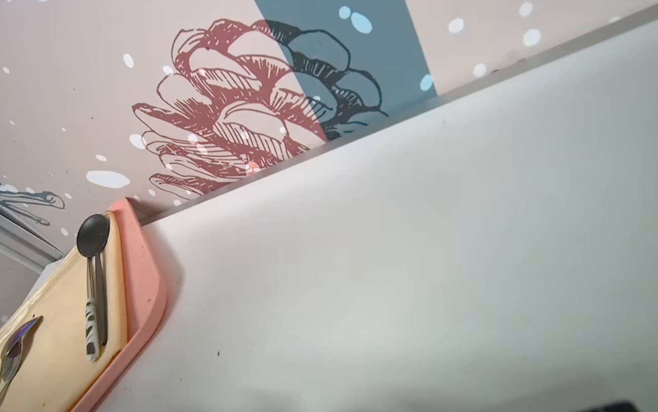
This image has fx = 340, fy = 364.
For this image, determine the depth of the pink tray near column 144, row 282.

Its depth is about 10.6 inches.

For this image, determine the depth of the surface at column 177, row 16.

Its depth is about 9.7 inches.

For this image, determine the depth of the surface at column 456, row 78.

Its depth is about 11.0 inches.

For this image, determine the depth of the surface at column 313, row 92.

Its depth is about 11.3 inches.

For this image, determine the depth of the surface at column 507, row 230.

Its depth is about 7.1 inches.

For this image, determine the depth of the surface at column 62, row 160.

Its depth is about 13.8 inches.

